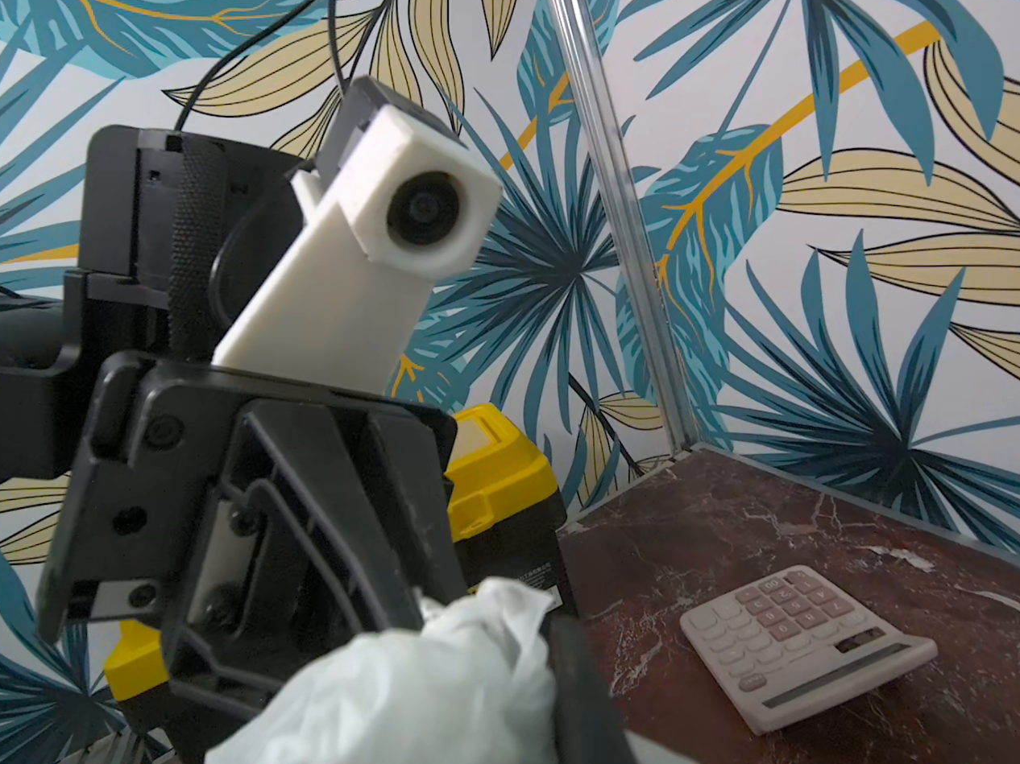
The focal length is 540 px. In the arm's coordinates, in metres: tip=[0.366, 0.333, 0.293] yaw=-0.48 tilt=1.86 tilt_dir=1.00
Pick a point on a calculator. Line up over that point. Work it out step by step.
Calculator: pixel (796, 647)
Spot straight below the gripper: (520, 646)
Offset right in the image ~ 0.131 m
Offset up in the image ~ 0.257 m
Image right, in the arm's axes = (cos(yaw), sin(yaw)) = (cos(-0.48), sin(-0.48)) = (0.887, -0.462)
Image up, in the arm's axes = (-sin(yaw), cos(yaw)) = (0.462, 0.887)
Move = offset right * image right + offset up * image up = 0.131 * (0.887, -0.462) + 0.257 * (0.462, 0.887) = (0.235, 0.167) m
New position = tip + move = (0.366, 0.333) + (0.235, 0.167) = (0.601, 0.500) m
Distance to move = sqrt(0.235**2 + 0.167**2) = 0.288 m
Lined up before moving (within 0.02 m)? 0.288 >= 0.02, so no
